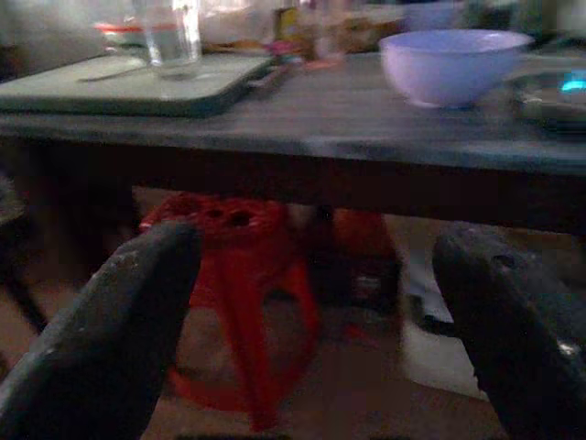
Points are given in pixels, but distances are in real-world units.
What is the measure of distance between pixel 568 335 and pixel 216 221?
603 mm

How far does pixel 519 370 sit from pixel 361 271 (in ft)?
2.976

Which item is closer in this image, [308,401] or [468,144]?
[468,144]

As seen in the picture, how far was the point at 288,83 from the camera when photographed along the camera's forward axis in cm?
47.4

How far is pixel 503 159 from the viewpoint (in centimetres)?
28.8

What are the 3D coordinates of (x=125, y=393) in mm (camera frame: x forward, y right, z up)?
(63, -29, -30)

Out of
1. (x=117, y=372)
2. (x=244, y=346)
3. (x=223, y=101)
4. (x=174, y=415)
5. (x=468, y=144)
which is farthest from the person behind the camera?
(x=174, y=415)

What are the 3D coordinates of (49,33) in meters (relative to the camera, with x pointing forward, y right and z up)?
(0.894, -0.591, 0.447)

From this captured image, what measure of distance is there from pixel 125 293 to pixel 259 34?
63.5 centimetres

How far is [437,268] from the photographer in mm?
101

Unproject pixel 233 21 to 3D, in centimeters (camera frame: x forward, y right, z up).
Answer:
(61.0, -10.1, 32.4)

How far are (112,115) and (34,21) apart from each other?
75.3cm

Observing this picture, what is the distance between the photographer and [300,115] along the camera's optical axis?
14.41 inches

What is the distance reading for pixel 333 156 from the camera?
1.065 ft

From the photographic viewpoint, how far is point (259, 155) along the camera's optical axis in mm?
352

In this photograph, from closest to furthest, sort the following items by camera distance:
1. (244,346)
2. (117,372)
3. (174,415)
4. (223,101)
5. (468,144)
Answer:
(117,372), (468,144), (223,101), (244,346), (174,415)

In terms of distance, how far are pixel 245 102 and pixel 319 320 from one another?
2.372 feet

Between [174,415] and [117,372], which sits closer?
[117,372]

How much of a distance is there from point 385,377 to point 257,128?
29.53 inches

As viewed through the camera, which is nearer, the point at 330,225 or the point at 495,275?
the point at 495,275

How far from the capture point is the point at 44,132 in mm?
391

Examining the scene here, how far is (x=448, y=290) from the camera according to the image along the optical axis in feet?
0.309

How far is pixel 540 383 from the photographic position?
0.202 feet
